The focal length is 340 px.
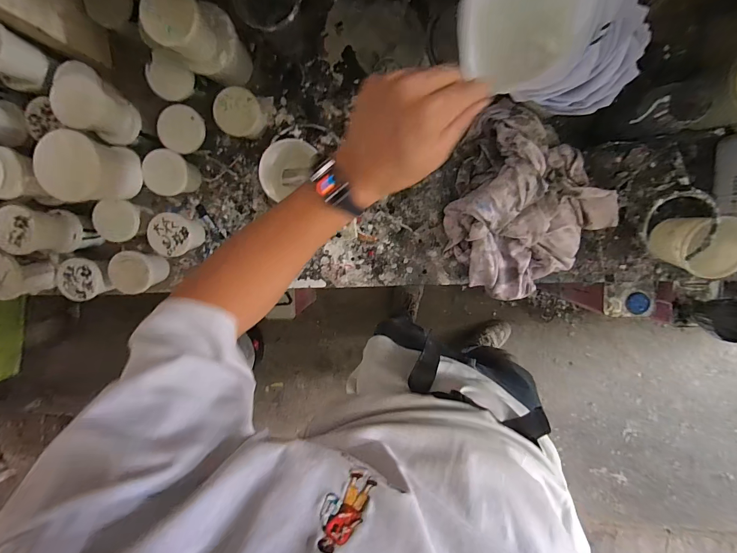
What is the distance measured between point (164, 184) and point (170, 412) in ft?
1.478

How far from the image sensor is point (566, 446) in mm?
1357

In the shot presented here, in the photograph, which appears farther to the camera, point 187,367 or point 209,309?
point 209,309

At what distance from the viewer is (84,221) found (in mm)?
584

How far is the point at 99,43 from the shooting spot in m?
0.575

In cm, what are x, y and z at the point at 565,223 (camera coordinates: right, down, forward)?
(32.3, -8.6, 55.2)

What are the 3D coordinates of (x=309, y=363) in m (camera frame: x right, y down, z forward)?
(-0.248, 0.364, 1.409)

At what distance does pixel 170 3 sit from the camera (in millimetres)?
423

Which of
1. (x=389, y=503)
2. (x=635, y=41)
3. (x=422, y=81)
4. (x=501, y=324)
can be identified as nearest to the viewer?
(x=389, y=503)

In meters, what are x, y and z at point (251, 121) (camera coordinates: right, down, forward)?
(-0.188, -0.249, 0.544)

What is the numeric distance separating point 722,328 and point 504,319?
2.102 ft

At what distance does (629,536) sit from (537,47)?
1.916 meters

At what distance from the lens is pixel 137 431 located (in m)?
0.223

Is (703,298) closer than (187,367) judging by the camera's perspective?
No

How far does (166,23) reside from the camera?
431mm

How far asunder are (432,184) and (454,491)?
1.548ft

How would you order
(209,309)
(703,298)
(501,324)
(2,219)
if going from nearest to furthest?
(209,309)
(2,219)
(703,298)
(501,324)

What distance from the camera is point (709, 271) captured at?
509 millimetres

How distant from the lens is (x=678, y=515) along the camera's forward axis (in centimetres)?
136.7

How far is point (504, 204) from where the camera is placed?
0.506 m

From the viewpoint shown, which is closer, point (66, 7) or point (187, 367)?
point (187, 367)

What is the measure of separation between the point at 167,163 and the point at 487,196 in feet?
1.683

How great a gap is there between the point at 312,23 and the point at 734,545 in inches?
92.31
